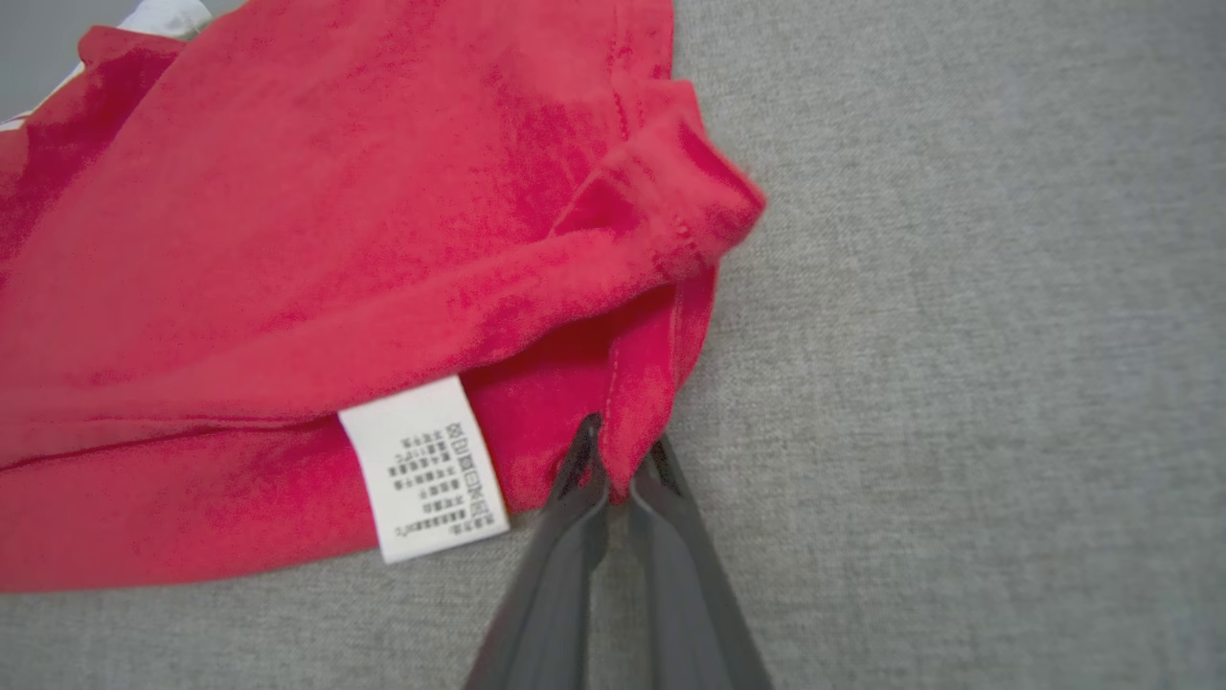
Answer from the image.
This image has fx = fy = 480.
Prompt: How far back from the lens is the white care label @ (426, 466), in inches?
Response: 3.4 inches

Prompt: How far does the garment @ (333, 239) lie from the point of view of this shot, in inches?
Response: 5.1 inches

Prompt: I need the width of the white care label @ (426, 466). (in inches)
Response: 1.0 inches

